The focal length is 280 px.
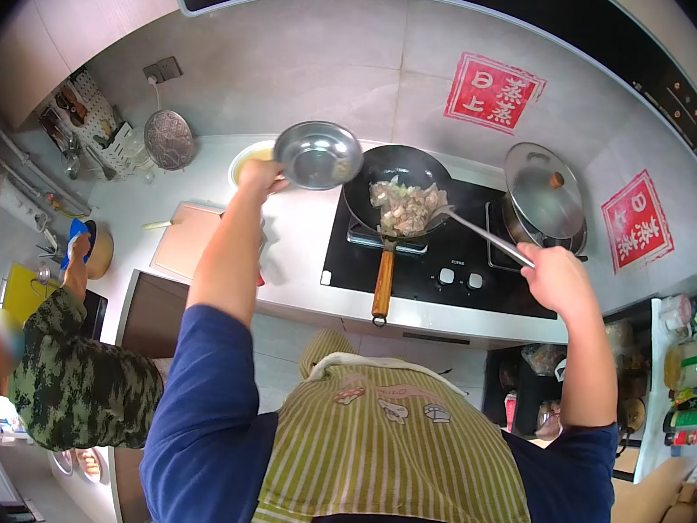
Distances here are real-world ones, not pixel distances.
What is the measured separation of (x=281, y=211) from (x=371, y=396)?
2.233 ft

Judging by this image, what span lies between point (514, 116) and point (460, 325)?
0.835 meters

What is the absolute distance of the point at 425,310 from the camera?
1180 mm

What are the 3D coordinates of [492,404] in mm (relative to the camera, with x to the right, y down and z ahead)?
(763, 749, 1163)

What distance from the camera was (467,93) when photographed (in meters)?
0.611

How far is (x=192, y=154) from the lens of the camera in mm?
903

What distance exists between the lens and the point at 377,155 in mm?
710

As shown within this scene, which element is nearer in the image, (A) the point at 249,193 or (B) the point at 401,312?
(A) the point at 249,193

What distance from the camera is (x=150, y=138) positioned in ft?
2.670

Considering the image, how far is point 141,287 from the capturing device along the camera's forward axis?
82.1 cm

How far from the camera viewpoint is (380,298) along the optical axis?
543 mm

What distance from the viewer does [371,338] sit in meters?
1.443

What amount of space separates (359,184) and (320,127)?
21.3 cm

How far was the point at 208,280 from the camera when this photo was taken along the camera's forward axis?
1.082 feet

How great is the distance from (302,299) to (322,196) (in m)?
0.331

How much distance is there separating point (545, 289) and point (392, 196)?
20.24 inches

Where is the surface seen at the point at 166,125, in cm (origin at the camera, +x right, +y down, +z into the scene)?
(-69.7, -53.2, 79.1)

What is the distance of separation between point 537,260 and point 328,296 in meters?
0.536

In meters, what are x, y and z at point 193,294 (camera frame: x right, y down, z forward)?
(-0.205, 0.042, 0.319)
